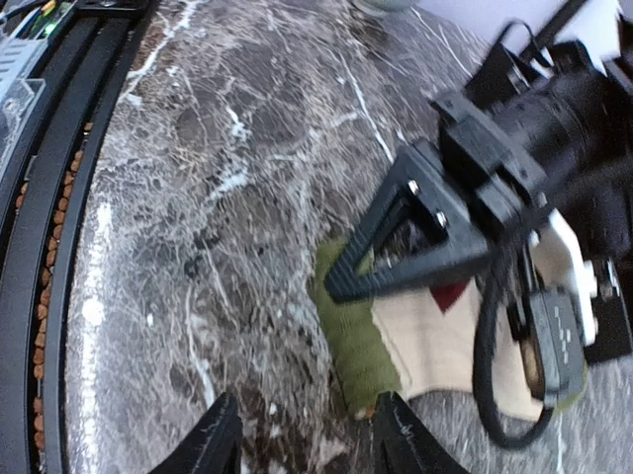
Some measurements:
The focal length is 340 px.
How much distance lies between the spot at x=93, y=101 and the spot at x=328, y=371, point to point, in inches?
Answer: Just about 8.8 in.
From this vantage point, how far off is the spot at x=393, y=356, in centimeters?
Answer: It's about 17.6 cm away.
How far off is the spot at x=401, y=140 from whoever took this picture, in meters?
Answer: About 0.264 m.
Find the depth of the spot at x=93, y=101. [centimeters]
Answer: About 18.3 cm.
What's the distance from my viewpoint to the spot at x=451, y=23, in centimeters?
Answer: The depth is 50.2 cm.
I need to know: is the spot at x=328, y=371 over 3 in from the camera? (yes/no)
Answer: Yes.
